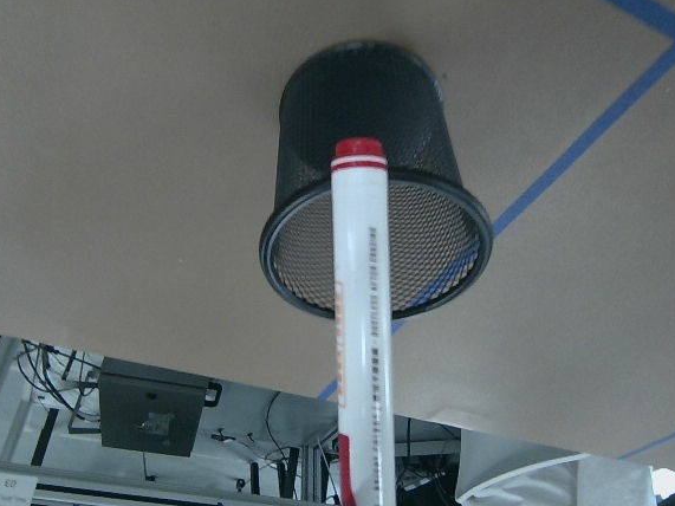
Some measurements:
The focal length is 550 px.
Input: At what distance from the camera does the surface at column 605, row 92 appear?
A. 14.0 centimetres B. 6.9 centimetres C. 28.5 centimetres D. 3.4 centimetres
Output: C.
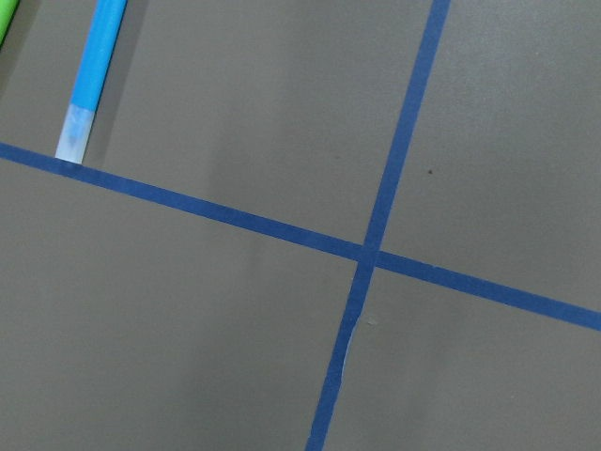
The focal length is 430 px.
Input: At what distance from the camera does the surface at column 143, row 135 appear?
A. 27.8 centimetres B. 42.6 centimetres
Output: A.
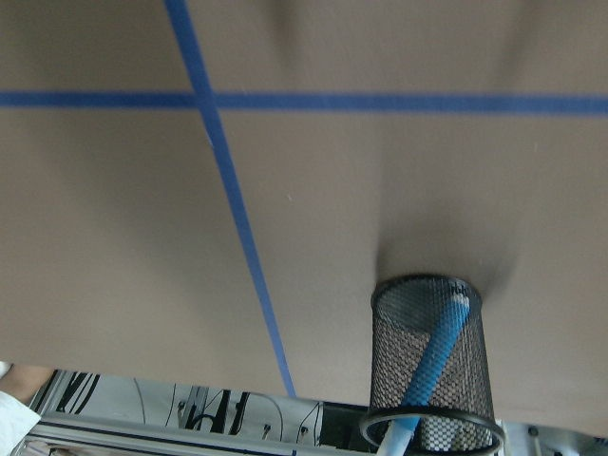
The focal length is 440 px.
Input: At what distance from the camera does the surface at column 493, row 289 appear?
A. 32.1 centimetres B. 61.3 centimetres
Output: A.
